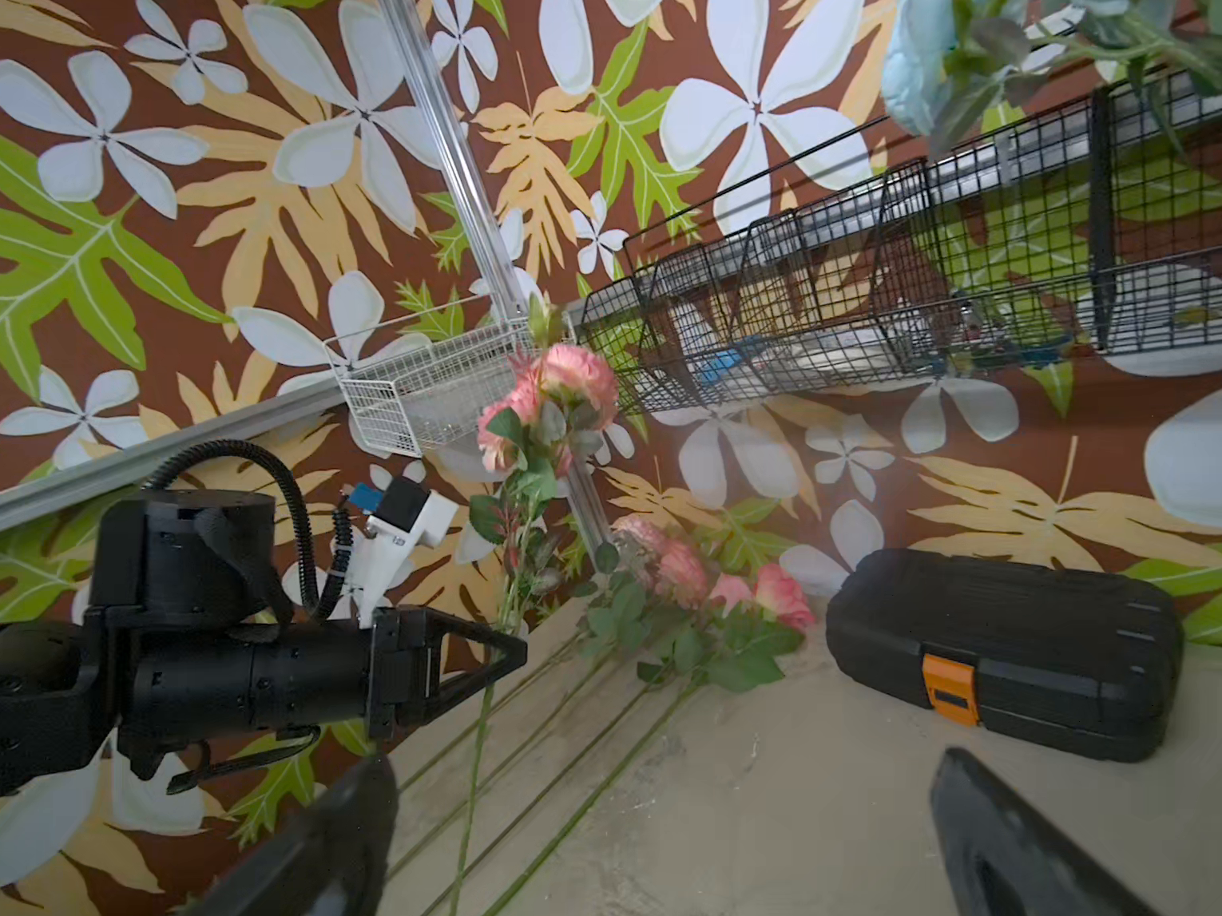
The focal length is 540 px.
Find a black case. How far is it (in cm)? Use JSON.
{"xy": [1071, 640], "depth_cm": 39.6}
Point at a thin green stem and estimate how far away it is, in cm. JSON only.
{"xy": [581, 813], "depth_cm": 49.3}
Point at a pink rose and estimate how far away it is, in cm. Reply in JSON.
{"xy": [778, 593], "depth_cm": 61.0}
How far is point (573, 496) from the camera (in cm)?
93.5
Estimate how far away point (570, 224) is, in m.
0.715
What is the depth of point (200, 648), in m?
0.283
